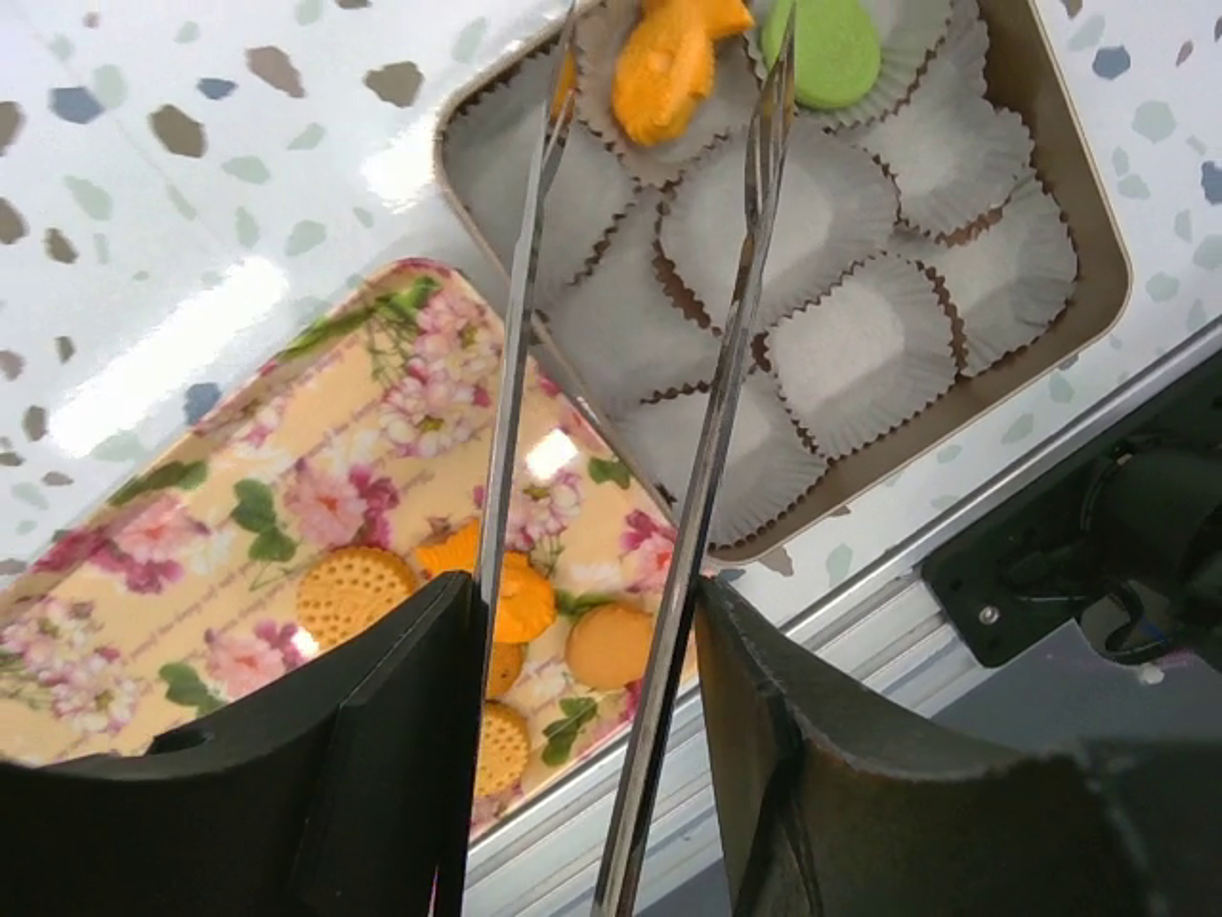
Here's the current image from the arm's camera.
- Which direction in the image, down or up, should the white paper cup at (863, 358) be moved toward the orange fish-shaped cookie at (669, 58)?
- up
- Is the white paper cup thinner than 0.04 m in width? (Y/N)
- N
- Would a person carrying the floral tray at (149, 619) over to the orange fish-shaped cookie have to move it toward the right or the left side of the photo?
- right
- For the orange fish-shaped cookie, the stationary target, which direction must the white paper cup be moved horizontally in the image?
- left
